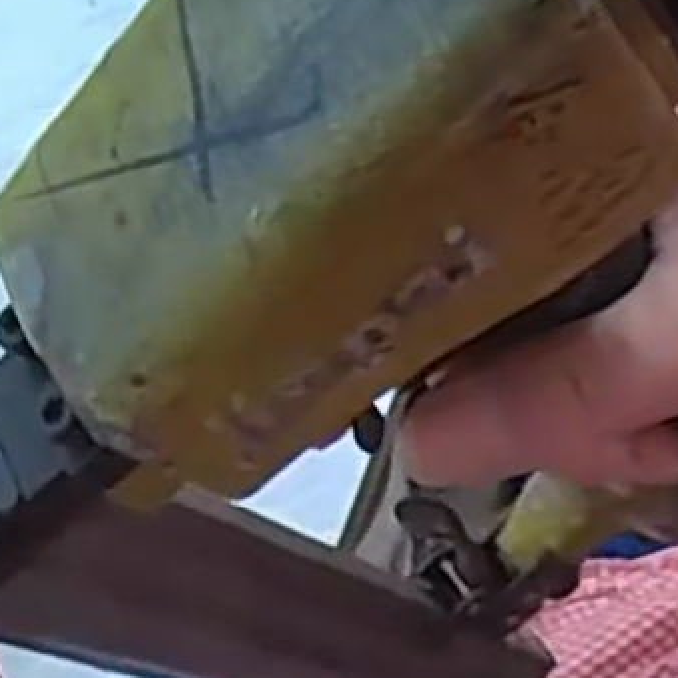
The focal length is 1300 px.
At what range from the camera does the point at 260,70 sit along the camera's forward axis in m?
0.166

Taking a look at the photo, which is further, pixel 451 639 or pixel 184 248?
pixel 451 639

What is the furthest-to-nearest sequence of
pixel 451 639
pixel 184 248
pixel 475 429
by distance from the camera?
pixel 451 639 → pixel 475 429 → pixel 184 248

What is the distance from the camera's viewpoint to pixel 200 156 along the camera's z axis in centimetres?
16.8

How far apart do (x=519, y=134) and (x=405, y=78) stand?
18 millimetres

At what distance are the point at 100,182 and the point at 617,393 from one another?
94 mm

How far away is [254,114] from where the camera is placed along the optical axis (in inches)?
6.51

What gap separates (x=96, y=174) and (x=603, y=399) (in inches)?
3.67

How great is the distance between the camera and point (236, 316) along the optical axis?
0.166 metres

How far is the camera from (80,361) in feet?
0.568

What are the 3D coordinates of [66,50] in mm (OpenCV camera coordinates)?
(-120, -127, 557)

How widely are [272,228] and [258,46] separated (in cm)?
2.5

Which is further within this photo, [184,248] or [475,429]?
[475,429]

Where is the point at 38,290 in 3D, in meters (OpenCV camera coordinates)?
(-0.042, -0.007, 0.181)

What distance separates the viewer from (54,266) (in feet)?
0.589

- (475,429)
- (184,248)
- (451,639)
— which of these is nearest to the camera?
(184,248)

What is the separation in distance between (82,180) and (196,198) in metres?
0.023

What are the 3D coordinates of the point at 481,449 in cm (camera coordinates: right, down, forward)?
(2.4, 1.8, 22.4)

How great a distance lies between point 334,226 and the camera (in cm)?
16.2

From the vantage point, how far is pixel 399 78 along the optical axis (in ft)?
0.511

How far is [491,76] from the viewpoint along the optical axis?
0.510 ft
